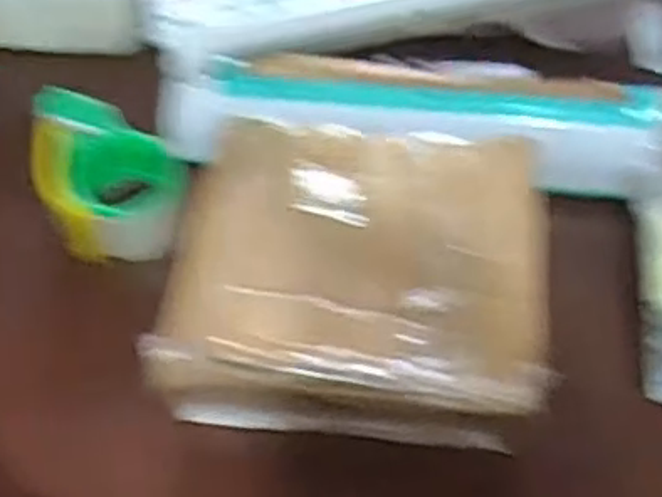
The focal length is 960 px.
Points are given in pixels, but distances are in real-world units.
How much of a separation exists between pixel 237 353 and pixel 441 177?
206 mm

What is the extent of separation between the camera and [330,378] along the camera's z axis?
1.881ft

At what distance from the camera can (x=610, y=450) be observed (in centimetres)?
61.9

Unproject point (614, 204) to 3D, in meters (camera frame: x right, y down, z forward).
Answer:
(0.212, -0.034, 0.706)

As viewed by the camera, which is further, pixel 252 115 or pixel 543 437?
pixel 252 115

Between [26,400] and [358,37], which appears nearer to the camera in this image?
[26,400]

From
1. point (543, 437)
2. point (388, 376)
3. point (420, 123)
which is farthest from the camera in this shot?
point (420, 123)

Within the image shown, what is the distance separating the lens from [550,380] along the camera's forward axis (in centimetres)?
58.9

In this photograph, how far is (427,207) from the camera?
67.4cm

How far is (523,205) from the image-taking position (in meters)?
0.672

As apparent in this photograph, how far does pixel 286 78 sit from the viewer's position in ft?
2.435

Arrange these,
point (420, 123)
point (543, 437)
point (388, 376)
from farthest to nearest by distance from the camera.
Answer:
point (420, 123), point (543, 437), point (388, 376)

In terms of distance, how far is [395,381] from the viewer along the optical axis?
1.866 ft

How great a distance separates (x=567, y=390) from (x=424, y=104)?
0.240m

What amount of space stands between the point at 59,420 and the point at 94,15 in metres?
0.389

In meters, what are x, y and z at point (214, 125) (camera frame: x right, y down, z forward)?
(-0.088, -0.093, 0.736)

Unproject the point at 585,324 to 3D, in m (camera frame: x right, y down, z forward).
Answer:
(0.180, 0.054, 0.668)

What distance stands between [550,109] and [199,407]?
33.7 cm

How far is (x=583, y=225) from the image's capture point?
709 millimetres

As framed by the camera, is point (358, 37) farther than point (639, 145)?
Yes

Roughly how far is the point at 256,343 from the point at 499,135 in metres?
0.251

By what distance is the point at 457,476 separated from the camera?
669 mm

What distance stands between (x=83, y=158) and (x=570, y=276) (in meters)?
0.374
